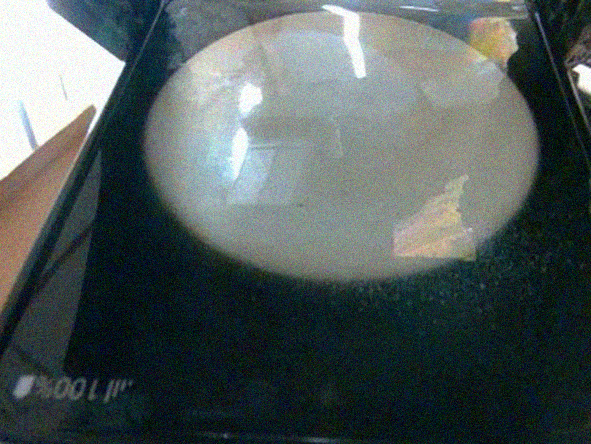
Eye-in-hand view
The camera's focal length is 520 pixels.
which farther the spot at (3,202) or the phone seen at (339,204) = spot at (3,202)
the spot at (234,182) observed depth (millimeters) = 71
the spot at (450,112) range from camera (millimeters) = 77
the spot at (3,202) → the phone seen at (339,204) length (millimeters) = 971
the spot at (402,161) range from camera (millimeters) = 72
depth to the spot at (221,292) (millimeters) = 62
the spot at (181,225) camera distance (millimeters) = 67
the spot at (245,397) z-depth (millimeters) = 54
